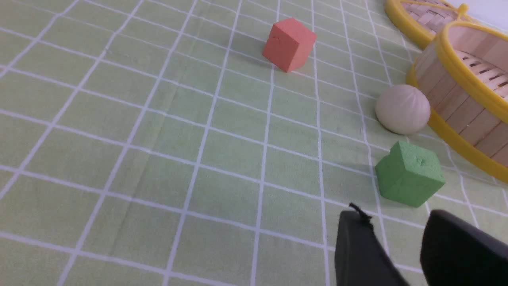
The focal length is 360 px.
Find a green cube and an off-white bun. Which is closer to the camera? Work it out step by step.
Green cube: at (410, 173), depth ≈ 26.6 cm
Off-white bun: at (402, 109), depth ≈ 33.9 cm
Depths: 26.6 < 33.9
Closer: green cube
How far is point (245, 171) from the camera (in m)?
0.26
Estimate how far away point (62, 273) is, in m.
0.17
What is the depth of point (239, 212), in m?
0.23
